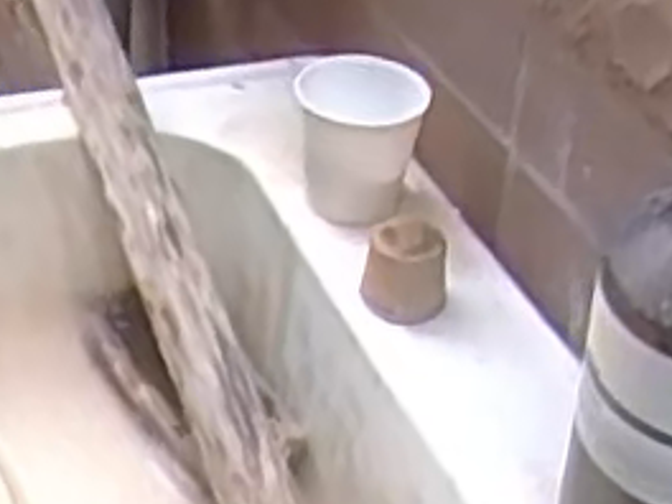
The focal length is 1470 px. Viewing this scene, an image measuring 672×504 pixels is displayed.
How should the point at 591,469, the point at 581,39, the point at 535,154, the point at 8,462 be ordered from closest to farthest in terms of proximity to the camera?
the point at 591,469 → the point at 581,39 → the point at 535,154 → the point at 8,462

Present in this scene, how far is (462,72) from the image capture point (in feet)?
2.277

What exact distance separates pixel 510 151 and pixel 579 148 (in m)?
0.062

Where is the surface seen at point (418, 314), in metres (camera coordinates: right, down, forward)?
(0.036, 0.027, 0.649)

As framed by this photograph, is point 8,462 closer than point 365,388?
No

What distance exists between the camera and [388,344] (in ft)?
2.098

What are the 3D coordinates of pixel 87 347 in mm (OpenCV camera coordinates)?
(-130, 50, 766)

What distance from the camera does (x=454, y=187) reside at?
28.04 inches

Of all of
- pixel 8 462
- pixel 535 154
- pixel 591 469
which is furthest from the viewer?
pixel 8 462

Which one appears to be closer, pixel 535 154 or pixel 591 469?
pixel 591 469

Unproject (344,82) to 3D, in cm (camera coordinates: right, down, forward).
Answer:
(0.4, -7.9, 69.2)

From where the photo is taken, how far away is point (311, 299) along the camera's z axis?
2.195 feet

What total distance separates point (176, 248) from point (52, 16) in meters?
0.144

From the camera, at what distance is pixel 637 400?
434mm

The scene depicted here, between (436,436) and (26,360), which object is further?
(26,360)

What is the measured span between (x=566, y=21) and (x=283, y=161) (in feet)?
0.629

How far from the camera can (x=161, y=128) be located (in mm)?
755

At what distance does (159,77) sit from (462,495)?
319 mm

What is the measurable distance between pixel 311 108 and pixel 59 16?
0.476 ft

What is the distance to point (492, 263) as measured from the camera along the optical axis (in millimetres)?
675

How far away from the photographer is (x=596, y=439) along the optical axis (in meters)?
0.463

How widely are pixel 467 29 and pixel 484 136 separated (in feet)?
0.163

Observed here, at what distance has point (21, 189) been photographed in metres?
0.737
